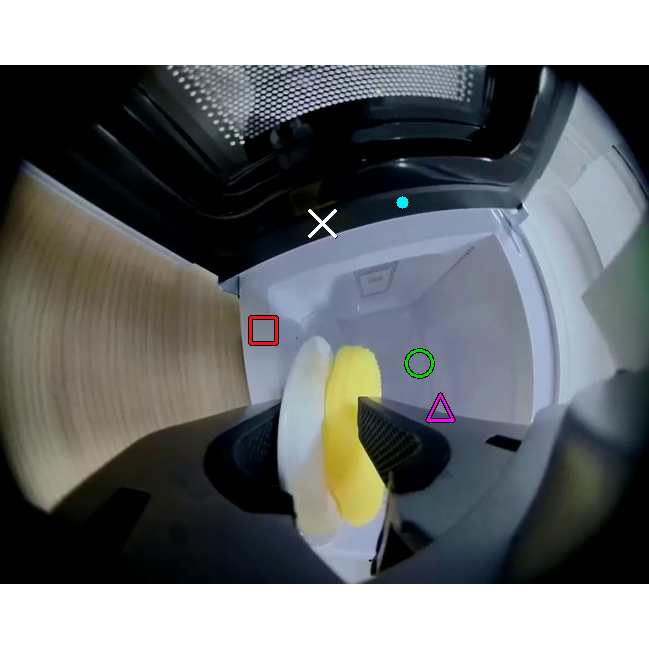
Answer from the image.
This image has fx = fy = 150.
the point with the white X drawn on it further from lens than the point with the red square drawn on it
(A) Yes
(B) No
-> (B)
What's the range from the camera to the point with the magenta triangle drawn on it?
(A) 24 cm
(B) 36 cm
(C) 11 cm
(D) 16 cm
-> (A)
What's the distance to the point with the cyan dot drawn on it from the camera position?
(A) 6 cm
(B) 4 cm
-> (A)
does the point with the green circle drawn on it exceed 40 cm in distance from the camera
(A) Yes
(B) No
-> (B)
